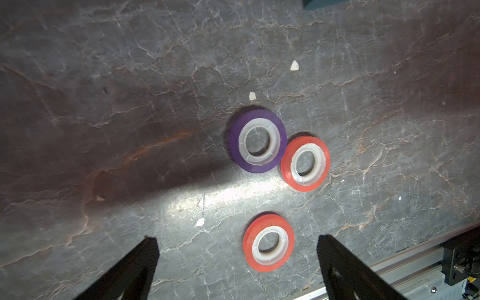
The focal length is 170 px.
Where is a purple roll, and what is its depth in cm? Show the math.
Pixel: (259, 118)
Edges: (253, 110), (262, 172)
Apparent span = √((262 − 253)² + (172 − 110)²) = 63 px
Actual span ≈ 5.3 cm
Depth = focal length × actual span / apparent span = 170 × 5.3 / 63 = 14.3 cm
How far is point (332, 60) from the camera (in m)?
0.16
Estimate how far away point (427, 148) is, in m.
0.22
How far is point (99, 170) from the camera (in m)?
0.13
